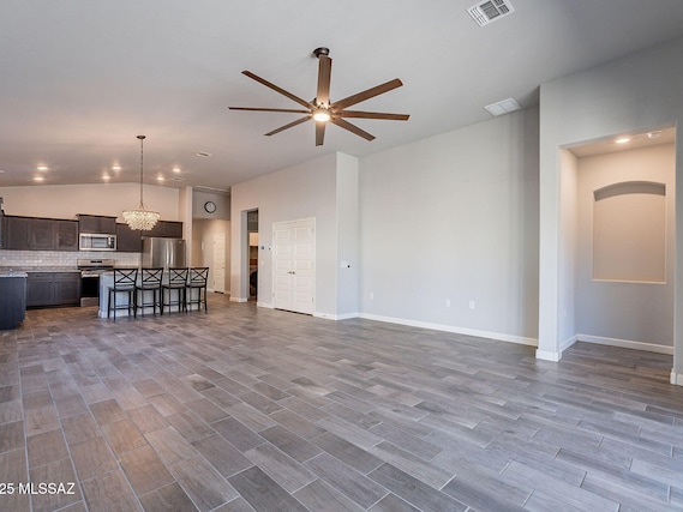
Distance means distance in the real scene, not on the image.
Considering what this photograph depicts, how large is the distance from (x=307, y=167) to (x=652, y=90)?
5604 mm

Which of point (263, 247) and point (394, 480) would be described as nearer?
point (394, 480)

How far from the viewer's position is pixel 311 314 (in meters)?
7.33

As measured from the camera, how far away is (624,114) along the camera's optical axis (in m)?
3.55

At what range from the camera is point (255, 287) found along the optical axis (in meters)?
11.5

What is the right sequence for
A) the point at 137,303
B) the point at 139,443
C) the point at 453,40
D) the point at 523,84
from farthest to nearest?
the point at 137,303
the point at 523,84
the point at 453,40
the point at 139,443

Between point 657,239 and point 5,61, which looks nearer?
point 5,61

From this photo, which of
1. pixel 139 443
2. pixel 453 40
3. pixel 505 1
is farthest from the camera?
pixel 453 40

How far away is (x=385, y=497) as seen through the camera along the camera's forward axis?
175 centimetres

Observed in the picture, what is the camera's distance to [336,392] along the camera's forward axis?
3.13 metres

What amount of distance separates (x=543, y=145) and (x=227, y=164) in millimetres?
6007

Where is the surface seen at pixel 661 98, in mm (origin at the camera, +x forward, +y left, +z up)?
(3340, -3188, 1562)

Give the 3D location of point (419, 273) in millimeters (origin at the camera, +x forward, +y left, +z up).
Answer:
(6120, -1391, -321)

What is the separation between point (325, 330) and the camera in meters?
5.83

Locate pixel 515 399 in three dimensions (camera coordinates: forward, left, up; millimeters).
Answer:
(2926, -1494, -1235)

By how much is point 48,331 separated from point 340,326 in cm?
472

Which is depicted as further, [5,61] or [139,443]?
[5,61]

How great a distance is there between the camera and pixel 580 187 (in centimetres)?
507

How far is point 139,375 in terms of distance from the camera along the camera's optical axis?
3.61 m

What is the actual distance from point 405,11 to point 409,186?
358cm

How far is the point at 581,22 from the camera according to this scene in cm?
296

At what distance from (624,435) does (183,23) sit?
15.1ft

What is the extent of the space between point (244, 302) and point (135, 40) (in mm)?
7286
